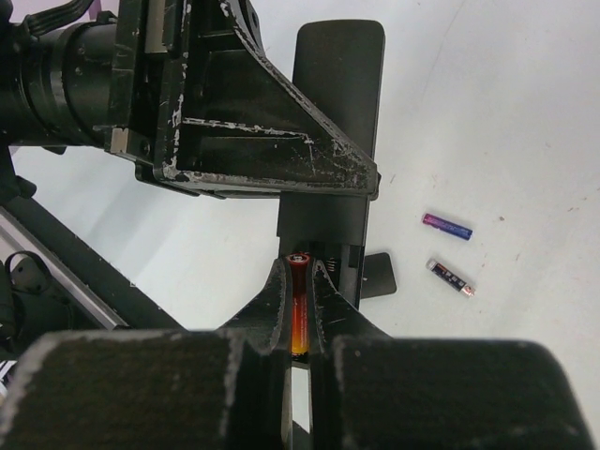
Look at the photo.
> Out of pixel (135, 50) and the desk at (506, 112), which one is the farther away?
the desk at (506, 112)
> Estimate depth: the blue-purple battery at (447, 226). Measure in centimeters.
32.7 centimeters
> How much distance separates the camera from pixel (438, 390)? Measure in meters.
0.031 meters
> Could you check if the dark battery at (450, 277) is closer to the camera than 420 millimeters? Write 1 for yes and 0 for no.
1
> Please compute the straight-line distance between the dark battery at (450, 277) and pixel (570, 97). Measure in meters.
0.216 meters
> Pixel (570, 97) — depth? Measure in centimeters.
34.9 centimeters
